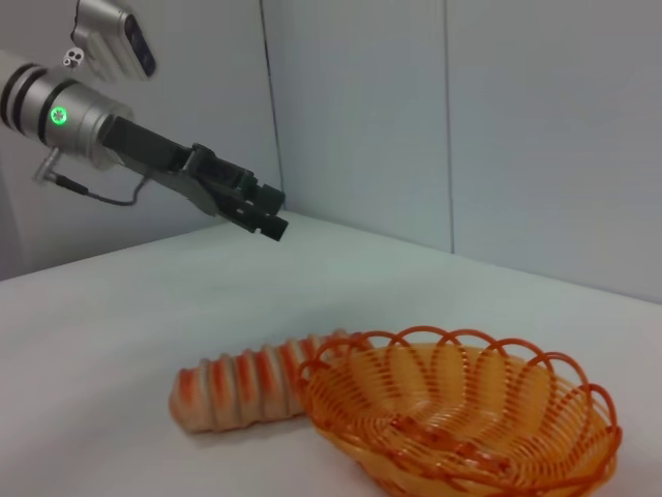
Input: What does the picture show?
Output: A robot arm with a black gripper reaches over a white surface holding an orange woven basket and a ridged, reddish-tan object.
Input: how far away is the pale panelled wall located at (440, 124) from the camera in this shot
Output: It's 72.1 centimetres away.
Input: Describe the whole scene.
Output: A white surface stands in front of pale panelled walls. An orange basket with a looped rim sits towards the right, with a long ridged object in reddish and tan tones beside it. A silver robot arm with a black gripper and a small green light comes in from the upper left.
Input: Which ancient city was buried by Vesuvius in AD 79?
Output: Pompeii
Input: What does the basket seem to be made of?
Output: Woven plastic
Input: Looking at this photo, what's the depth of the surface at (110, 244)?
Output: The surface at (110, 244) sits about 95.9 centimetres away.
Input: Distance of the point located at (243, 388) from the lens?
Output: The camera is 42.3 centimetres from the point located at (243, 388).
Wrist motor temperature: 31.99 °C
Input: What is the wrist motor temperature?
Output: The wrist motor temperature is 31.99 °C.
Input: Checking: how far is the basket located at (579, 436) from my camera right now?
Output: Approximately 33.9 centimetres.
